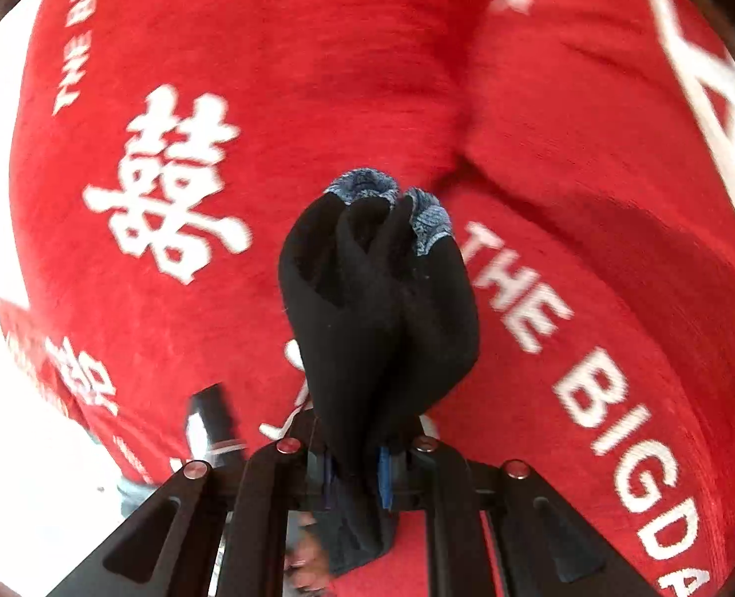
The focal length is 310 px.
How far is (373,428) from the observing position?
8.1cm

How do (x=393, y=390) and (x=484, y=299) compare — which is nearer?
(x=393, y=390)

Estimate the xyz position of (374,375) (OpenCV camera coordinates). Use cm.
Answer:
(0.2, 1.9, 7.2)

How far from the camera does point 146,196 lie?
241mm

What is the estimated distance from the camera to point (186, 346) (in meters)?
0.332

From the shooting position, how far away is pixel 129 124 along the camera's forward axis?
0.669 feet

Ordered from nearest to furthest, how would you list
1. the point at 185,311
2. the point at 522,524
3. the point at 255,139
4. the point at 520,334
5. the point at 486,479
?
the point at 522,524 < the point at 486,479 < the point at 520,334 < the point at 255,139 < the point at 185,311

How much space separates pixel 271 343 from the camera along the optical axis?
0.319 meters

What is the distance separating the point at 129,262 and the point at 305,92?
0.877ft

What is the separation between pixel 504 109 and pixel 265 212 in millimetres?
213

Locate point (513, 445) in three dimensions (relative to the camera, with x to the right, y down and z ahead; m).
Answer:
(0.078, 0.076, 0.135)

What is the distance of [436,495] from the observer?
61 mm

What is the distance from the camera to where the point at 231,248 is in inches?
10.54

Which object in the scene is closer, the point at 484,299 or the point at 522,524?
the point at 522,524

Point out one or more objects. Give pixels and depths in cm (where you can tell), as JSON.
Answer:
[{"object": "grey waistband", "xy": [361, 182]}, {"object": "red cover", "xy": [311, 95], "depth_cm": 20.7}, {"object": "pants", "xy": [376, 318], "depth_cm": 6.6}]

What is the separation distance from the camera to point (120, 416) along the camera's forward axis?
0.433m

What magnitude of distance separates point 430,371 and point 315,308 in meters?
0.031

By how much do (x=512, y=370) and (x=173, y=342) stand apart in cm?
37.3
